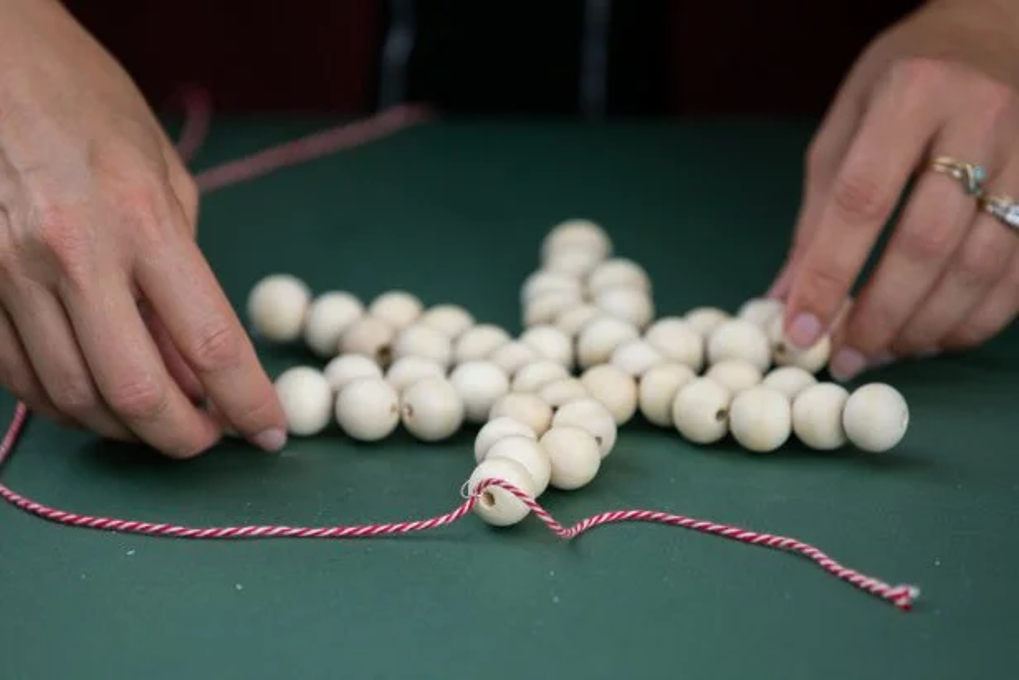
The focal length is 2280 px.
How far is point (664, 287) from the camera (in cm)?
81.1
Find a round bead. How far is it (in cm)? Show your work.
Location: (875, 417)
Edges: (867, 450), (882, 383)
Span in pixels = sqrt((882 - 867)**2 + (450 - 383)**2) = 69 px
Real span ~ 2.0 cm
Distance from the camera = focal length * real span / span in pixels = 2280 * 2.0 / 69 = 66.1 cm
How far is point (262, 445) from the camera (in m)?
0.679
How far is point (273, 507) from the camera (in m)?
0.647
